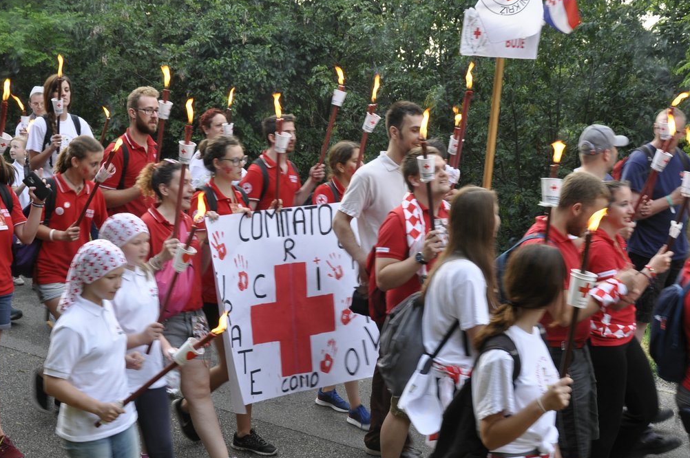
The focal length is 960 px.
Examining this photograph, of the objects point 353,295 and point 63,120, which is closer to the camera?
point 353,295

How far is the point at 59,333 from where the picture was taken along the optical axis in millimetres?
3669

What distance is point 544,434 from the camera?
337cm

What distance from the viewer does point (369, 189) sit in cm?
554

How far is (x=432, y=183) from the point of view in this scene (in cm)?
464

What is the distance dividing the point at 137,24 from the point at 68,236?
334 inches

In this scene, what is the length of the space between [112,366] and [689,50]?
986 centimetres

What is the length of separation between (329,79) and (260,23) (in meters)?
1.47

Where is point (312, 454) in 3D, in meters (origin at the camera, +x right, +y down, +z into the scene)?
(-0.19, 1.35, 5.73)

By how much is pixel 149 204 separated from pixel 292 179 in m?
1.05

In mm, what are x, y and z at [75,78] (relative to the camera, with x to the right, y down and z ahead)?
(-4149, -2327, 14737)

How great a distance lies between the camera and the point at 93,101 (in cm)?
1471

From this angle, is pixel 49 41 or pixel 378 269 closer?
pixel 378 269

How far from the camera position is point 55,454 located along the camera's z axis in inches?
217

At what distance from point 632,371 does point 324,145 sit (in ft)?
7.95

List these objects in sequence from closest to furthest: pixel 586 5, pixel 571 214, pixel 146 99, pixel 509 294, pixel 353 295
pixel 509 294, pixel 571 214, pixel 353 295, pixel 146 99, pixel 586 5

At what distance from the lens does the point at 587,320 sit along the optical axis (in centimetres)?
438

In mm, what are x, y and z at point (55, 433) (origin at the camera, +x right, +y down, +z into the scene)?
(-1764, 1248, 5848)

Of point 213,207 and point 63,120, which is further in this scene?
point 63,120

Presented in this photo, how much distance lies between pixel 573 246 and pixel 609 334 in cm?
51

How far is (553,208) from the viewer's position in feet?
14.2

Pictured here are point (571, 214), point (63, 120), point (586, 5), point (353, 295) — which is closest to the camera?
point (571, 214)

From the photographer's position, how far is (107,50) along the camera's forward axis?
14085mm
